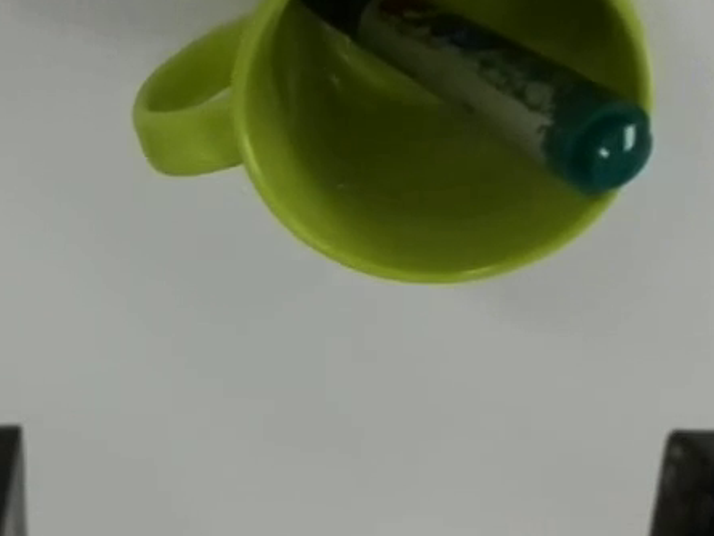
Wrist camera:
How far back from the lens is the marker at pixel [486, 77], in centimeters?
26.3 cm
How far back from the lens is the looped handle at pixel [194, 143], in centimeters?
28.2 cm
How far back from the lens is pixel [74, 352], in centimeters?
42.2 cm
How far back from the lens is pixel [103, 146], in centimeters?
37.4 cm
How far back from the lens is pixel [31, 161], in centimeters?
37.9 cm
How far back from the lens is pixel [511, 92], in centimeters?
25.6 cm
